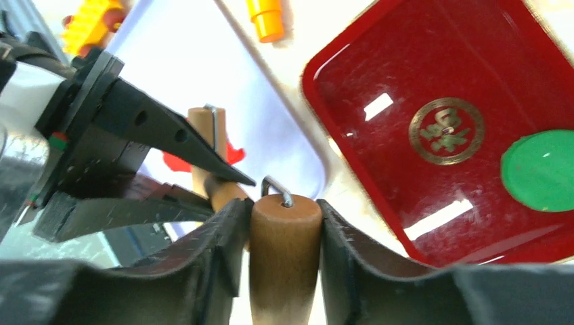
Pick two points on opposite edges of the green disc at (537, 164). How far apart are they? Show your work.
Actual span ≈ 5.8 cm
Edges: (537, 133), (537, 210)
Apparent span = 210 − 133 = 77 px
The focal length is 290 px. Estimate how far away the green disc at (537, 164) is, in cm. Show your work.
Distance from the camera = focal length × actual span / apparent span = 290 × 5.8 / 77 = 21.8 cm
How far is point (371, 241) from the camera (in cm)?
9.3
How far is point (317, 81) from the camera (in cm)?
27.9
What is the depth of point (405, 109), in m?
0.252
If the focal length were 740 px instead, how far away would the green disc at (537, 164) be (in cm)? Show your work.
Distance from the camera = focal length × actual span / apparent span = 740 × 5.8 / 77 = 55.7 cm
